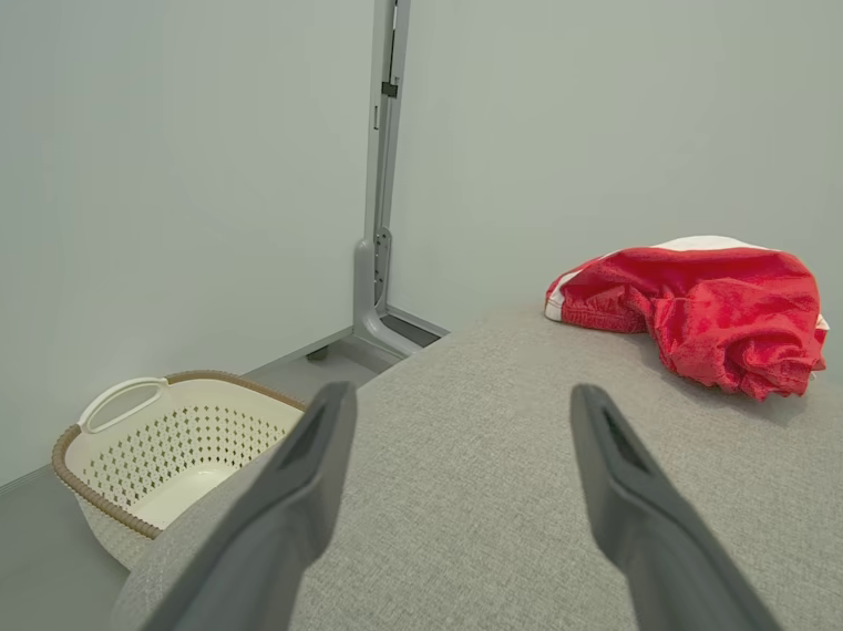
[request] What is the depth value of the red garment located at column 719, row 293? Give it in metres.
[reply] That's 0.424 metres.
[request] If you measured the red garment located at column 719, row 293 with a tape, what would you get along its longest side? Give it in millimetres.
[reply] About 200 millimetres, I think.
